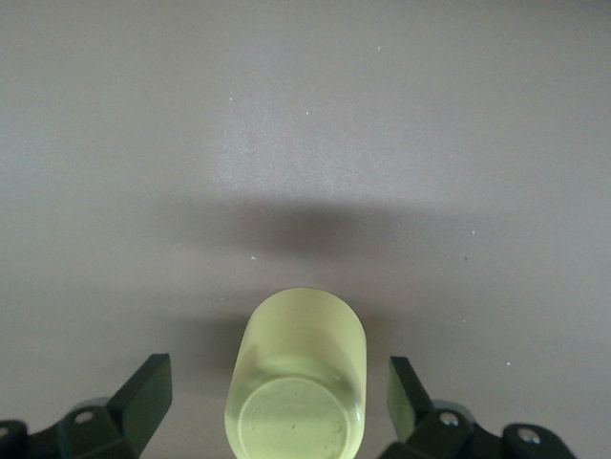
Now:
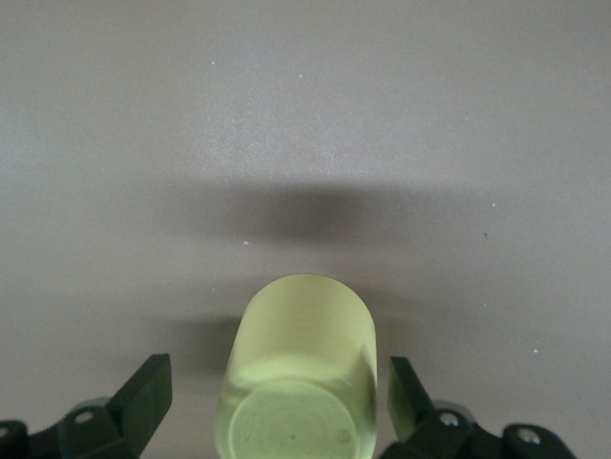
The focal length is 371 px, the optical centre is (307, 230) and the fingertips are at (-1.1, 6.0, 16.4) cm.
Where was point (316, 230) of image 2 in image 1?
[316, 249]
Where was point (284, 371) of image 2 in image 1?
[287, 370]
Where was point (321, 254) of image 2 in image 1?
[320, 271]
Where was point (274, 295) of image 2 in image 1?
[278, 306]
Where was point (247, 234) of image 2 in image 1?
[254, 250]
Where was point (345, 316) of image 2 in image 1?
[340, 326]
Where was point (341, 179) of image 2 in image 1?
[340, 204]
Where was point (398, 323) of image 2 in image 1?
[386, 334]
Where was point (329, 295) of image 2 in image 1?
[327, 308]
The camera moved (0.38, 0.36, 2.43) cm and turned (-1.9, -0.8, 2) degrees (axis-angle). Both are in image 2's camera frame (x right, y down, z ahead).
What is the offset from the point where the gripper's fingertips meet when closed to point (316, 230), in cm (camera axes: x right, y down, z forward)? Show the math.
Match in image 1: (316, 249)
Lens distortion: small
Corrected for the turn = (316, 249) rotated by (1.9, 0.8, -2) degrees = (322, 236)
Shift in x = 322 - 316 = 6 px, too small to triangulate
Estimated depth ≈ 19.7 cm
Right of the camera = (x - centre x) × depth / focal length = (316 - 307) × 19.7 / 371 = 0.5 cm
Down from the camera = (y - centre y) × depth / focal length = (230 - 230) × 19.7 / 371 = 0.0 cm
Offset = (right, down, depth) - fingertips = (0.5, 0.0, 19.7) - (-1.1, 6.0, 16.4) = (1.6, -6.0, 3.3) cm
If I closed now, would that point be between the fingertips? no
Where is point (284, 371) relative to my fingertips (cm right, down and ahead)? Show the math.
Match in image 1: (287, 370)
Lens distortion: small
Corrected for the turn = (287, 370) rotated by (1.9, 0.8, -2) degrees = (297, 357)
Shift in y = 357 - 371 = -14 px
Pixels from centre = 357 - 230 = 127 px
Depth = (focal length × move down - pixels from centre × move ahead) / shift = (371 × 0.36 - 127 × 2.43) / (-14) = (133.56 - 308.61) / (-14) = -175.05 / (-14) = 12.5 cm
Right of the camera = (x - centre x) × depth / focal length = (284 - 307) × 12.5 / 371 = -0.8 cm
Down from the camera = (y - centre y) × depth / focal length = (371 - 230) × 12.5 / 371 = 4.8 cm
Offset = (right, down, depth) - fingertips = (-0.8, 4.8, 12.5) - (-1.1, 6.0, 16.4) = (0.3, -1.2, -3.9) cm
If I closed now, would that point be between the fingertips? maybe
